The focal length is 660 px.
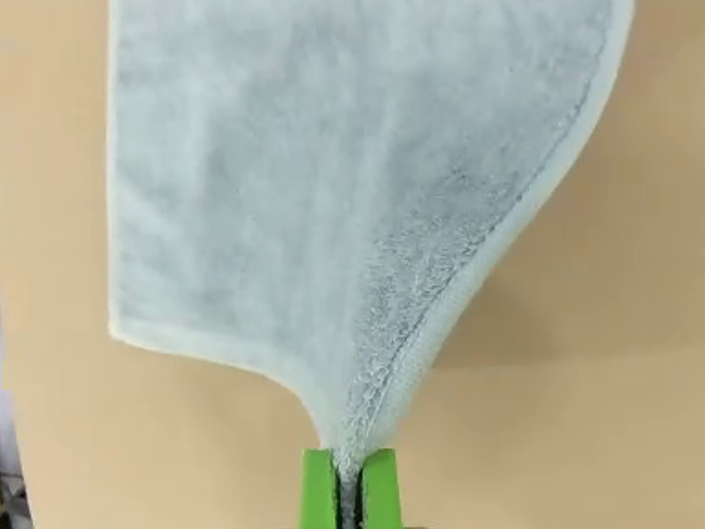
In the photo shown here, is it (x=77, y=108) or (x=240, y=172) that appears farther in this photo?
(x=77, y=108)

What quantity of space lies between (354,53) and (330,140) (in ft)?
0.14

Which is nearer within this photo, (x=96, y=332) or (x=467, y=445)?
(x=467, y=445)

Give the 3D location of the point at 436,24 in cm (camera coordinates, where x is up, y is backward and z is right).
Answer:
(11.1, -29.2, 3.9)

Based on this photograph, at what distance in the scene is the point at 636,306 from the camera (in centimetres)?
29.6

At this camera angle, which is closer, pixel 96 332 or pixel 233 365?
pixel 233 365

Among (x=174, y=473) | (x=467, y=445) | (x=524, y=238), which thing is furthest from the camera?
(x=174, y=473)

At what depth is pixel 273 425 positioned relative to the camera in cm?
37.3

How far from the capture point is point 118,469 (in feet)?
1.39

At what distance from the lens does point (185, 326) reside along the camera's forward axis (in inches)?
14.80

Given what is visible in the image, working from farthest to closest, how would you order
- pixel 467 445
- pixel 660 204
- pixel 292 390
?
pixel 292 390 → pixel 467 445 → pixel 660 204

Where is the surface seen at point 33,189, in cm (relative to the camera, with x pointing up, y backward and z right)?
(5.2, -40.3, -21.0)

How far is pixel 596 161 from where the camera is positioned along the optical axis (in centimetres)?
29.1

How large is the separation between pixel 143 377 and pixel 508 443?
0.22 metres

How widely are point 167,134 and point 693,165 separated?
0.892 ft

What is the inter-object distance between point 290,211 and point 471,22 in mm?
131

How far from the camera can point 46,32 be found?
1.246 feet

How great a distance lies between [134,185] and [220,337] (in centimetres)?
10.2

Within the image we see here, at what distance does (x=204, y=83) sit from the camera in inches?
13.50

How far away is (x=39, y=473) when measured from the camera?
0.45 m

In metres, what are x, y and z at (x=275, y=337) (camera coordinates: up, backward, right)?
(-0.040, -0.359, -0.042)

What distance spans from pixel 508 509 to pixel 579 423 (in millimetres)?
64

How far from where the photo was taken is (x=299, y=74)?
12.76 inches
